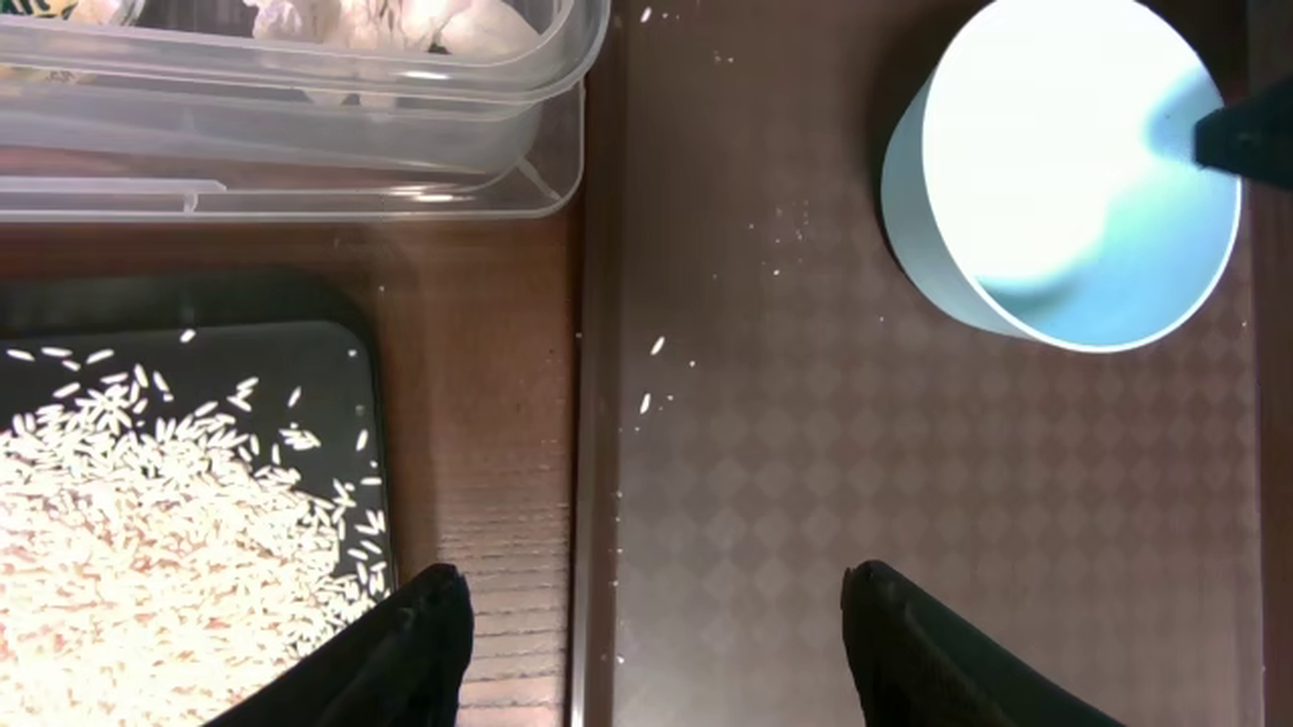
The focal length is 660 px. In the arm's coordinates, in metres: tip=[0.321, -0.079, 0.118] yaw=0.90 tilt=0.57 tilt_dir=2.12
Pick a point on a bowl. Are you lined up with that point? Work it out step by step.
Bowl: pixel (1061, 223)
Going straight down, the gripper lands at: (565, 493)
Gap right in the image ≈ 0.188 m
Gap up in the image ≈ 0.102 m
Image right, in the arm's axes = (cos(yaw), sin(yaw)) = (cos(0.90), sin(0.90)) = (0.622, 0.783)
Image up, in the arm's axes = (-sin(yaw), cos(yaw)) = (-0.783, 0.622)
Move = gap right * image right + gap up * image up = 0.188 * (0.622, 0.783) + 0.102 * (-0.783, 0.622) = (0.037, 0.211) m
New position = tip + move = (0.321, -0.079) + (0.037, 0.211) = (0.358, 0.132) m
Length of the move = sqrt(0.037^2 + 0.211^2) = 0.214 m
Lined up (within 0.02 m)? 0.214 >= 0.02, so no
